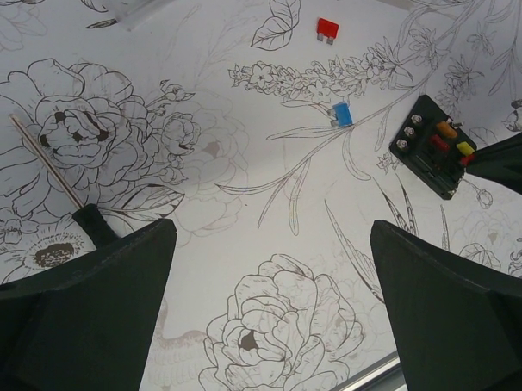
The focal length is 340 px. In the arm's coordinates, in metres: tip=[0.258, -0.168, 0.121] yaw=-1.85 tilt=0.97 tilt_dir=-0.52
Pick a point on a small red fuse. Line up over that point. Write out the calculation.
Small red fuse: pixel (328, 28)
Where the gripper would land: (217, 216)
Gap right in the image ≈ 0.095 m
Gap up in the image ≈ 0.163 m
Image right, in the arm's axes = (cos(yaw), sin(yaw)) = (cos(-1.85), sin(-1.85)) = (-0.276, -0.961)
Image up, in the arm's axes = (-sin(yaw), cos(yaw)) = (0.961, -0.276)
Move = gap right × image right + gap up × image up = 0.095 × (-0.276, -0.961) + 0.163 × (0.961, -0.276) = (0.130, -0.136) m
New position = tip + move = (0.258, -0.168) + (0.130, -0.136) = (0.388, -0.304) m
Length of the move = √(0.130² + (-0.136)²) = 0.188 m
Lined up to begin with (within 0.02 m)? 0.188 ≥ 0.02, so no
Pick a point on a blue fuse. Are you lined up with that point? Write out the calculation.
Blue fuse: pixel (341, 113)
Where the gripper would land: (217, 216)
Gap right in the image ≈ 0.108 m
Gap up in the image ≈ 0.089 m
Image right, in the arm's axes = (cos(yaw), sin(yaw)) = (cos(-1.85), sin(-1.85)) = (-0.276, -0.961)
Image up, in the arm's axes = (-sin(yaw), cos(yaw)) = (0.961, -0.276)
Move = gap right × image right + gap up × image up = 0.108 × (-0.276, -0.961) + 0.089 × (0.961, -0.276) = (0.056, -0.128) m
New position = tip + move = (0.258, -0.168) + (0.056, -0.128) = (0.314, -0.296) m
Length of the move = √(0.056² + (-0.128)²) = 0.140 m
Lined up (within 0.02 m)? 0.140 ≥ 0.02, so no
